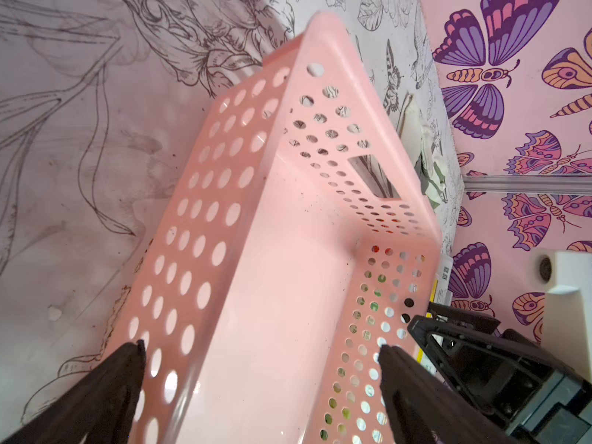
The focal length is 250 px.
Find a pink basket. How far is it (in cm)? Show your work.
Location: (302, 117)
Opposite edges: (241, 421), (349, 41)
Apparent size = sqrt((349 - 241)^2 + (421 - 41)^2) = 395 px
Actual size ≈ 24.5 cm
Depth = focal length * actual size / apparent size = 250 * 24.5 / 395 = 15.5 cm
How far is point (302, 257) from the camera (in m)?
0.22
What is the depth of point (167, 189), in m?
0.14
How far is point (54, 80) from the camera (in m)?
0.11
